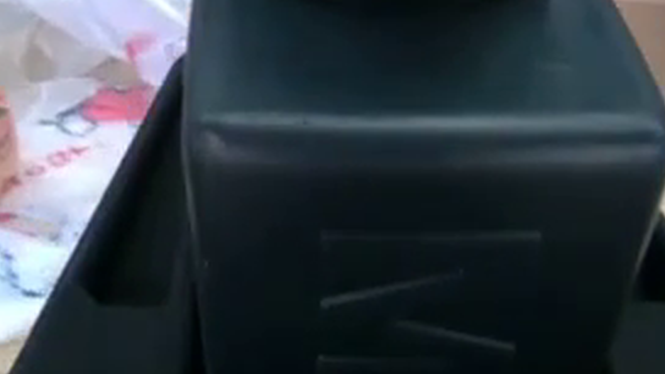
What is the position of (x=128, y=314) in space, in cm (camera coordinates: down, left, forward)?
(1.2, 2.0, 7.7)

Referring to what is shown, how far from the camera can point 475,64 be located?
61mm

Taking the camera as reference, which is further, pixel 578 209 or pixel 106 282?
pixel 106 282

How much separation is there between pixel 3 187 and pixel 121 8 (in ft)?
0.42

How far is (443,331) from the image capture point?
0.07 m

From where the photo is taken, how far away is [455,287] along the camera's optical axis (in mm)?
65

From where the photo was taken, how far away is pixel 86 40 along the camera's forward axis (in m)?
0.47

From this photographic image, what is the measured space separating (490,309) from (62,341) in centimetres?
3.8

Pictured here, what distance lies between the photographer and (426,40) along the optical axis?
2.49 inches

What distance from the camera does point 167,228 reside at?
0.09 meters

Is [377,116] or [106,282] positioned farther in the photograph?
[106,282]

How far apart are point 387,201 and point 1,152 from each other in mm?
361

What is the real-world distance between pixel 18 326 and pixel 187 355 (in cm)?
25.5

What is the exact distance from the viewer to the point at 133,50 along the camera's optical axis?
1.513ft

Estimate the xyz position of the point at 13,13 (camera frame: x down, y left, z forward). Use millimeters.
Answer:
(-105, 194, 467)

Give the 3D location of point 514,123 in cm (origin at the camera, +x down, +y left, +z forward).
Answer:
(-0.5, -1.3, 5.8)

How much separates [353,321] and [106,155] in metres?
0.38

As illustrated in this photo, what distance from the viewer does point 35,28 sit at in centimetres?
47.7

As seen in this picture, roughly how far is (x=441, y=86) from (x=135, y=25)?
42.3 centimetres

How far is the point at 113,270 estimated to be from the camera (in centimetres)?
8.3
